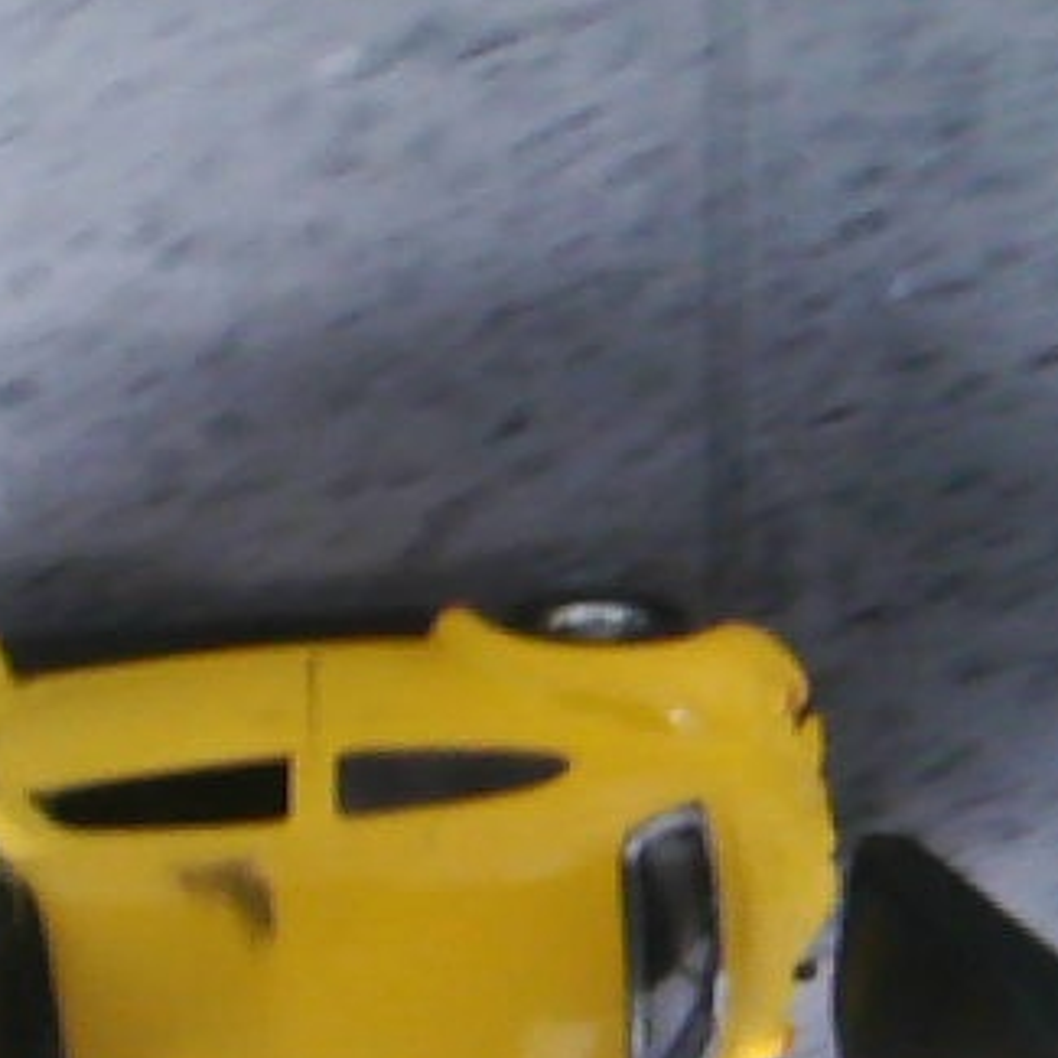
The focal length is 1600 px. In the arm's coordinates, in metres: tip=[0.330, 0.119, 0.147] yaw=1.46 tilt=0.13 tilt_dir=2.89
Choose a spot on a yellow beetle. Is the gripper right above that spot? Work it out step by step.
Yellow beetle: at (434, 919)
Where the gripper would land: (461, 981)
Offset right in the picture: about -0.002 m
Offset up in the picture: about 0.007 m
Picture right, in the arm's axes = (cos(yaw), sin(yaw)) = (cos(1.46), sin(1.46)) = (0.111, 0.994)
Picture up, in the arm's axes = (-sin(yaw), cos(yaw)) = (-0.994, 0.111)
Move = offset right * picture right + offset up * picture up = -0.002 * (0.111, 0.994) + 0.007 * (-0.994, 0.111) = (-0.007, -0.001) m
Goal = tip + move = (0.330, 0.119) + (-0.007, -0.001) = (0.323, 0.118) m
Length of the move = sqrt((-0.007)^2 + (-0.001)^2) = 0.007 m
Lined up (within 0.02 m)? 0.007 < 0.02, so yes
